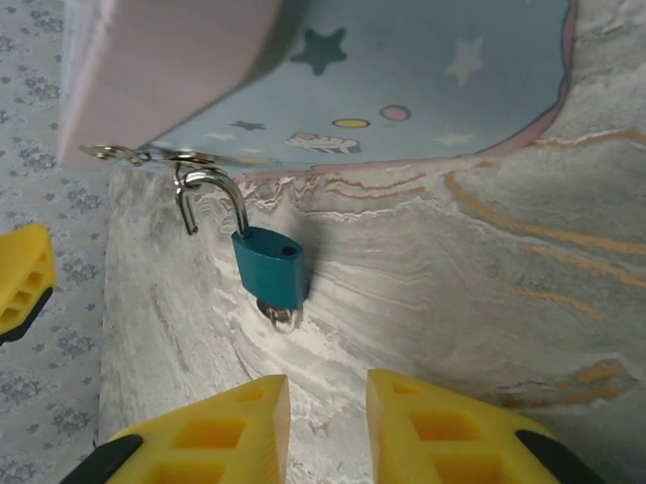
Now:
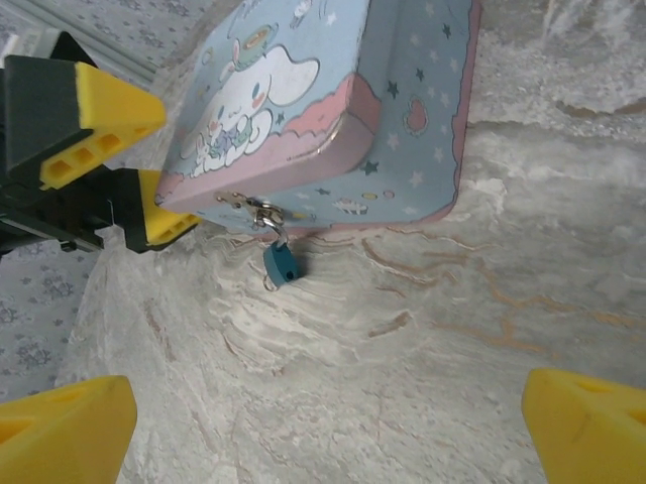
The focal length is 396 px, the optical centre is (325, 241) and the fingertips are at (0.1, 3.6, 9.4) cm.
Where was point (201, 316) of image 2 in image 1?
[205, 313]
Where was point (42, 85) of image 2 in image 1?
out of view
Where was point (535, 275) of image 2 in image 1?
out of view
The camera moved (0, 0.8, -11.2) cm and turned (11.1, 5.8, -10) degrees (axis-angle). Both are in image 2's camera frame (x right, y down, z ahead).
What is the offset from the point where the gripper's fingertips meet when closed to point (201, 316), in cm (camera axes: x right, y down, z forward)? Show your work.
Match in image 1: (205, 313)
Lens distortion: small
With the camera's turn undone = (205, 313) rotated by (-11.1, -5.8, 10) degrees = (133, 372)
Parallax in x = 133 - 201 = -68 px
Pixels from centre = 133 - 325 = -192 px
Depth = (focal length * move right - pixels from centre * move ahead) / parallax = (396 * 0 - (-192) * (-11.2)) / (-68) = (0 - 2150.4) / (-68) = -2150.4 / (-68) = 31.6 cm
Right of the camera = (x - centre x) * depth / focal length = (201 - 325) * 31.6 / 396 = -9.9 cm
Down from the camera = (y - centre y) * depth / focal length = (316 - 241) * 31.6 / 396 = 6.0 cm
Offset = (right, down, depth) - fingertips = (-9.9, 6.0, 31.6) - (0.1, 3.6, 9.4) = (-10.0, 2.4, 22.2) cm
Would the fingertips close on that exact spot? no
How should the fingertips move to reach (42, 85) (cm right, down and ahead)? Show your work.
Match in image 1: out of view, so can't triangulate
Estimated depth ~ 15.1 cm
Right of the camera ~ -10.9 cm
Down from the camera ~ -6.1 cm
Offset = (right, down, depth) - fingertips = (-10.9, -6.1, 15.1) - (0.1, 3.6, 9.4) = (-11.0, -9.7, 5.7) cm
Would the fingertips close on that exact spot? no
